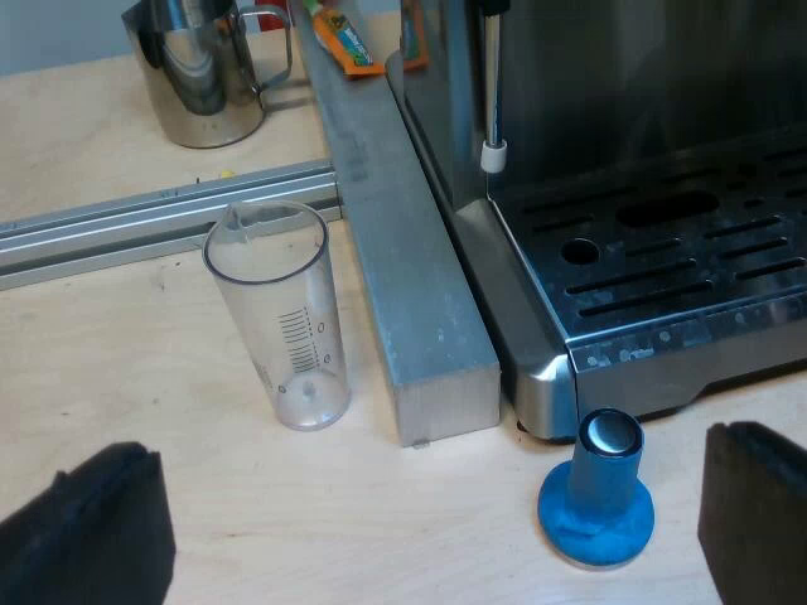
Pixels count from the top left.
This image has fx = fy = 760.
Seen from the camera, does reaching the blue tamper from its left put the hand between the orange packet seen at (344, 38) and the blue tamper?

yes

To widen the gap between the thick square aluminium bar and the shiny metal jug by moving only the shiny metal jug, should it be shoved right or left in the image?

left

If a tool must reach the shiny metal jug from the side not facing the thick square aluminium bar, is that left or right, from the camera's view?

left

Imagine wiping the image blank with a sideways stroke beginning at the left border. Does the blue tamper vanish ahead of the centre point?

no

